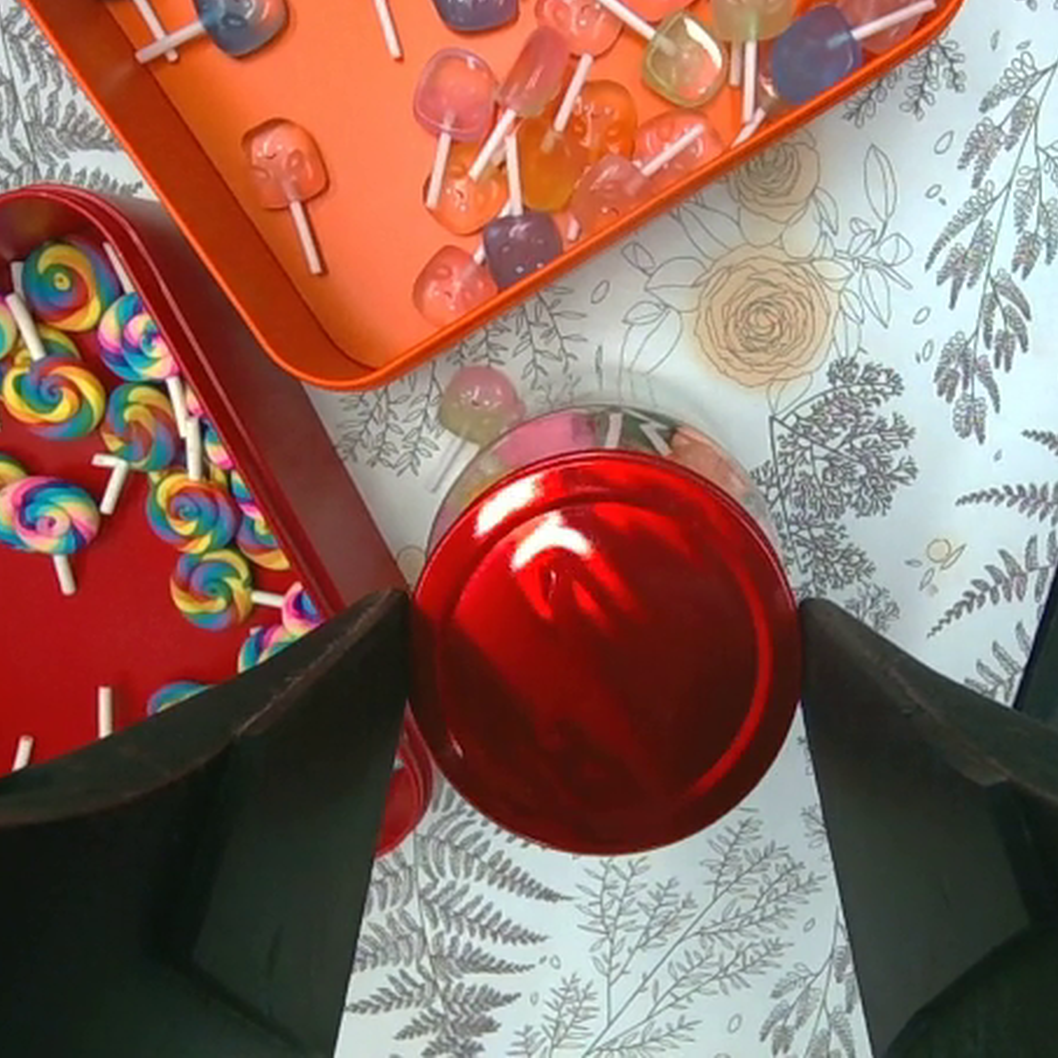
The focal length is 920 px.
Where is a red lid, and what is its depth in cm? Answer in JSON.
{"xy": [606, 697], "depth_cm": 14.1}
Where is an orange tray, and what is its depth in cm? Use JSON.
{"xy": [344, 328], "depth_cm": 26.1}
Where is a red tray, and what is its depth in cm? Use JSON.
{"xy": [8, 659], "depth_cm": 28.3}
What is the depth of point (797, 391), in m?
0.271
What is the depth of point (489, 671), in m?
0.141
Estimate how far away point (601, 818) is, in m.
0.146
